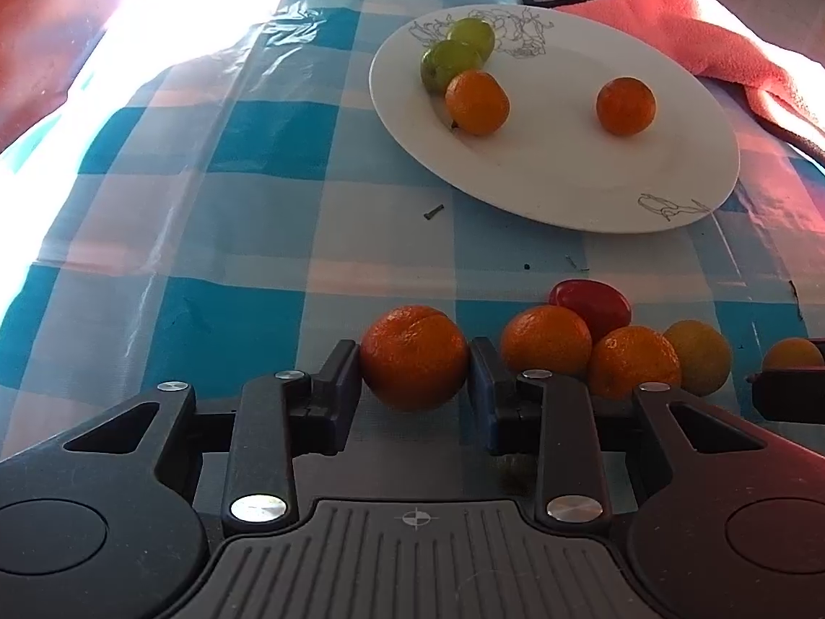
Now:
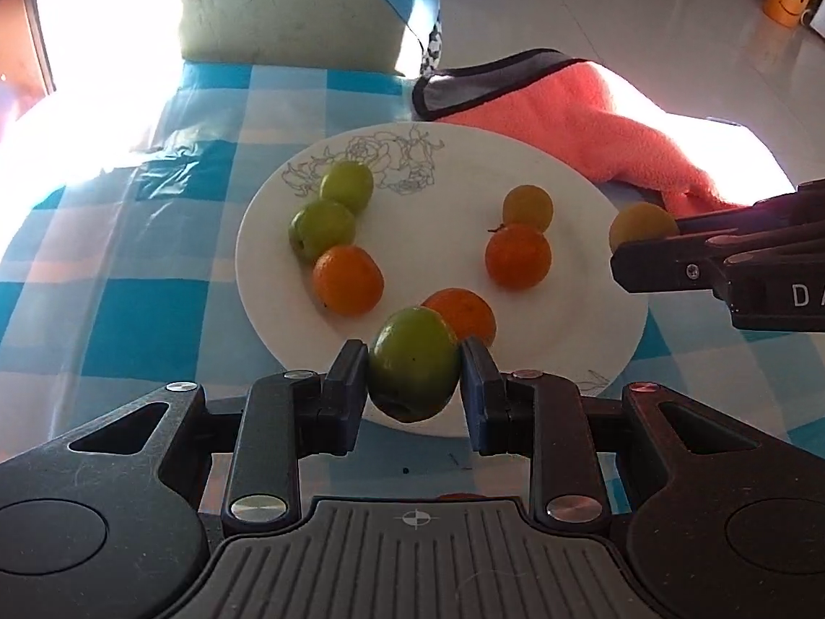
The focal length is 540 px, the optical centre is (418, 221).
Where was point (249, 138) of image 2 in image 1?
[371, 9]
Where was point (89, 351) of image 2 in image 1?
[216, 153]
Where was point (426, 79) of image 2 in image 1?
out of view
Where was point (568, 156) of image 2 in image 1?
[662, 50]
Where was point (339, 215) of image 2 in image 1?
[469, 53]
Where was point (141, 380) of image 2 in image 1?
[271, 175]
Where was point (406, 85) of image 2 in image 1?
out of view
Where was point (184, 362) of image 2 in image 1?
[314, 164]
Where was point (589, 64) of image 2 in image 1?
out of view
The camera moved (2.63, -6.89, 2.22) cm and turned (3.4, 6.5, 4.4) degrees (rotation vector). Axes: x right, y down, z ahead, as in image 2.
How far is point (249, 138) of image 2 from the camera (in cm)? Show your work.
Match in image 1: (371, 9)
Lens distortion: too large to triangulate
Depth by eye: about 33.4 cm
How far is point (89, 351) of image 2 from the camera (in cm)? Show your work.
Match in image 1: (216, 153)
Lens distortion: too large to triangulate
Depth by eye: about 20.9 cm
